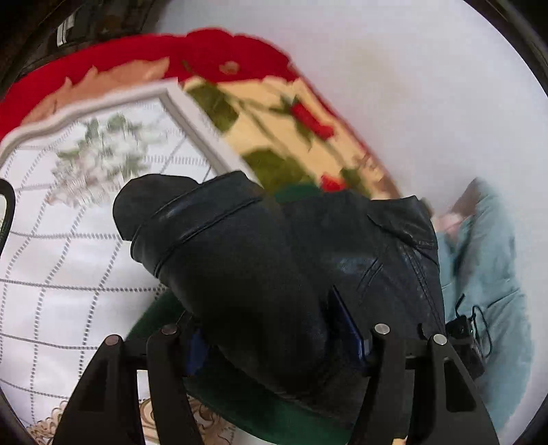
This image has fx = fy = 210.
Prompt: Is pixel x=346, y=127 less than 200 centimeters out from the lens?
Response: Yes

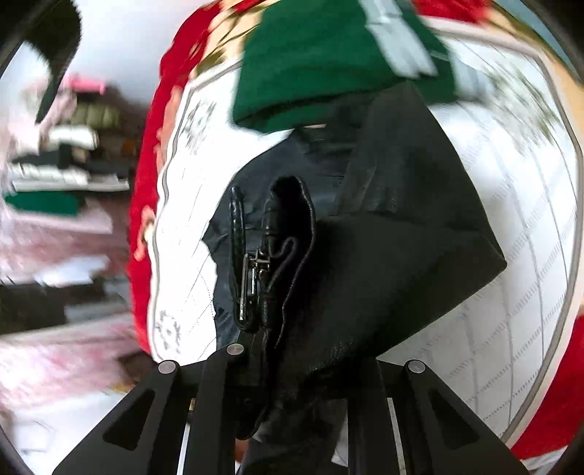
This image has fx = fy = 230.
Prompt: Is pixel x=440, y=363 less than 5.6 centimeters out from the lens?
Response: No

